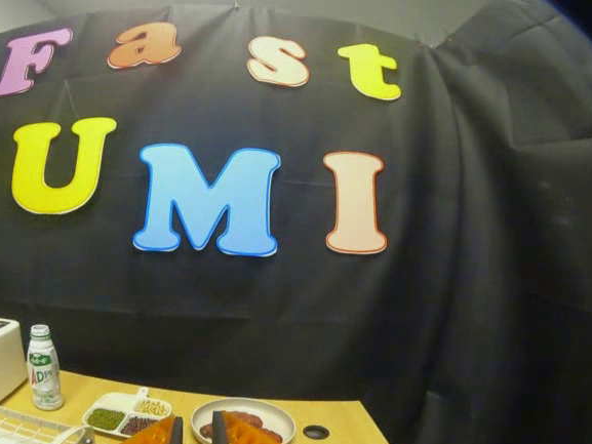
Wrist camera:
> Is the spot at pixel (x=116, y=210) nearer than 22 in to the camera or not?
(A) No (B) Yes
A
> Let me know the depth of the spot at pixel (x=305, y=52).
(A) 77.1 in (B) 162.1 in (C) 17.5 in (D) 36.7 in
D
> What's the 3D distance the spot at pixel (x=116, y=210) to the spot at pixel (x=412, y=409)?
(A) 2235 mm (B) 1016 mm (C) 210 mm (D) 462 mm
B
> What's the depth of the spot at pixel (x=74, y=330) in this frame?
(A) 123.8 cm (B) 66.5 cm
B
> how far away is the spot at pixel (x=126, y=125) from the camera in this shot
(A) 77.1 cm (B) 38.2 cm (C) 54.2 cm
A
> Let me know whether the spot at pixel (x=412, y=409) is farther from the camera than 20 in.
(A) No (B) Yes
B
